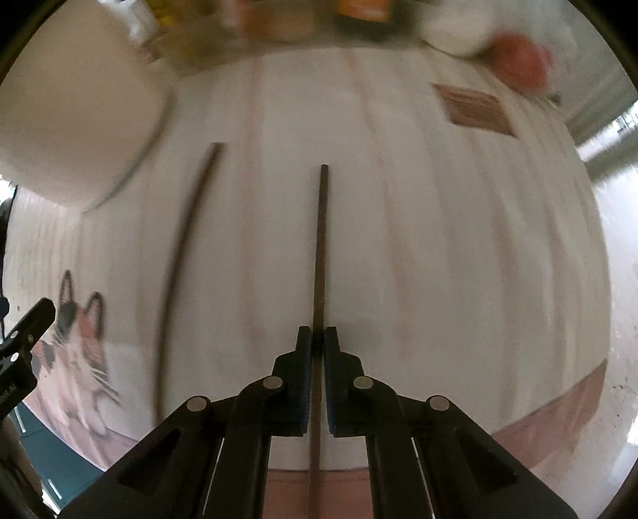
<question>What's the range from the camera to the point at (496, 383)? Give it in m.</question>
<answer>0.134 m.</answer>
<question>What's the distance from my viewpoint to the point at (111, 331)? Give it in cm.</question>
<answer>14.9 cm.</answer>
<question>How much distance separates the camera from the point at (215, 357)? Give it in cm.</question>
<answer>14.3 cm.</answer>
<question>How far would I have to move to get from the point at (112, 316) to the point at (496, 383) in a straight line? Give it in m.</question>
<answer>0.306 m.</answer>
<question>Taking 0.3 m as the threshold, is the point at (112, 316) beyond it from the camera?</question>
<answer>Nope.</answer>
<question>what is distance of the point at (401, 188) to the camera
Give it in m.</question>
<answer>0.148 m.</answer>
